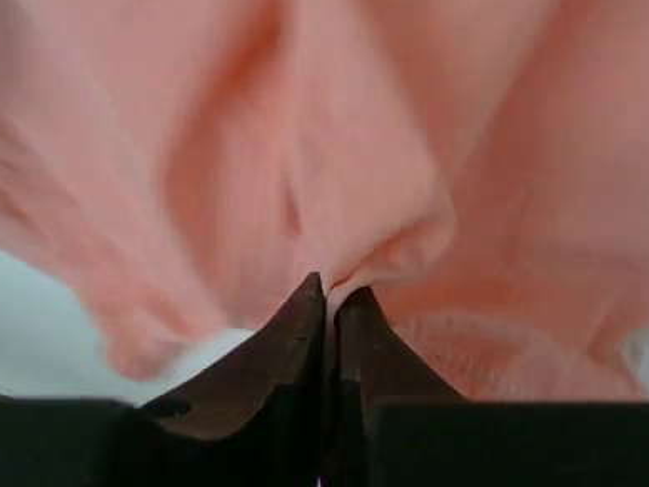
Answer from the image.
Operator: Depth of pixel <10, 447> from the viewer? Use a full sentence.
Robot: From the lens, pixel <10, 447> is about 3.4 cm away.
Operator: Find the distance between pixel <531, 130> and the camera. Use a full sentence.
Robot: Pixel <531, 130> has a depth from the camera of 21.3 cm.
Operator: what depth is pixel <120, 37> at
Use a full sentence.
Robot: From the viewpoint of this photo, pixel <120, 37> is 24.5 cm away.
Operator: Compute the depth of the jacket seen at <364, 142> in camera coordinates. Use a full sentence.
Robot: The camera depth at the jacket seen at <364, 142> is 20.1 cm.
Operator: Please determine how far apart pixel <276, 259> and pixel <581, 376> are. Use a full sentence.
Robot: Measured in 3D, the distance from pixel <276, 259> to pixel <581, 376> is 12.3 cm.
